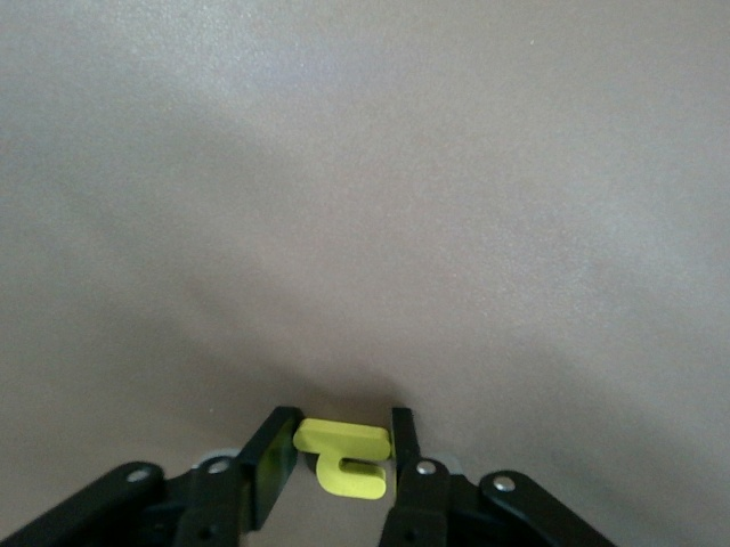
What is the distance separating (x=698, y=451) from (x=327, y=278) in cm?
15.0

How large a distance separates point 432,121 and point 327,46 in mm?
40

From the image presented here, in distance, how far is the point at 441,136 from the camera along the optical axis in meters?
0.143

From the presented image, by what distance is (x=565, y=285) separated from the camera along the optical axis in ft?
0.496

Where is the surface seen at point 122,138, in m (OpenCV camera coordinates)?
(-0.078, -0.044, 0.139)

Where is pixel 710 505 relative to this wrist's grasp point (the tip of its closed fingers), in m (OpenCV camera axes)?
(0.138, 0.023, 0.001)

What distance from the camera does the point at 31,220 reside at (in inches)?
5.54

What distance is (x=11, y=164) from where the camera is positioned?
0.453 ft

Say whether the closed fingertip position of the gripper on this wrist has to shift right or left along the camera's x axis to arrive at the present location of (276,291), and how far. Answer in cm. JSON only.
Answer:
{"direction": "left", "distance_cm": 2.0}

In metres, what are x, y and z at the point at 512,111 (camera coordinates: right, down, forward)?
(0.047, -0.054, 0.143)

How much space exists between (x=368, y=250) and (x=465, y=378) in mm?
56

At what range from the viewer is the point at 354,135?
14.2 cm

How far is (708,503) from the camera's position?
0.165 m

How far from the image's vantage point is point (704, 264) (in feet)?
0.500

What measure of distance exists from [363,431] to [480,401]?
4.3 centimetres

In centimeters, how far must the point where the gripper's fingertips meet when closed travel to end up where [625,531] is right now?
11.2

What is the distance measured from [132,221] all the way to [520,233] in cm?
12.7

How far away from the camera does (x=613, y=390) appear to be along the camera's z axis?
157 millimetres

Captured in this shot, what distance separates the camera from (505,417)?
15.7 cm

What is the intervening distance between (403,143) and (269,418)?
0.333ft

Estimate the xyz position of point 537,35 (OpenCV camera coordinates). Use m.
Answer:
(0.054, -0.077, 0.140)

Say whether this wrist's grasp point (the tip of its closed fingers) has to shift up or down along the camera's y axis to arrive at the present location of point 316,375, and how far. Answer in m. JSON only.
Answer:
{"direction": "up", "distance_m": 0.029}
